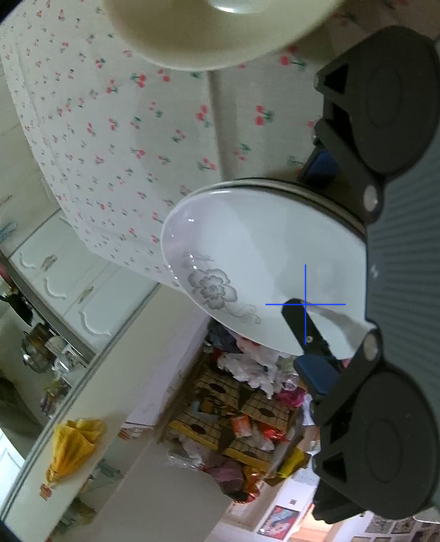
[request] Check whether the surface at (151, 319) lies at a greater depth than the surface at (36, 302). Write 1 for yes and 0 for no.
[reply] 0
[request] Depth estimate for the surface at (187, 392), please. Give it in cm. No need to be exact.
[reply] 117
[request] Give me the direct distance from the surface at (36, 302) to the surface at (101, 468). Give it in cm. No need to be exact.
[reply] 96
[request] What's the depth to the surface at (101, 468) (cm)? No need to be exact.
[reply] 87
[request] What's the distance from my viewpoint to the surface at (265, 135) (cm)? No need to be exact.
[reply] 14
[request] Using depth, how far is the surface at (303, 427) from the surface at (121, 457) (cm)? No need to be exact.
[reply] 100
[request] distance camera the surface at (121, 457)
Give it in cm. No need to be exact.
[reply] 99
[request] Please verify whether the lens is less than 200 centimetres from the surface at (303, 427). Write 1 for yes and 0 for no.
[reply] 1
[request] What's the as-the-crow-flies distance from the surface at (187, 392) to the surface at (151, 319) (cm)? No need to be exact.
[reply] 54
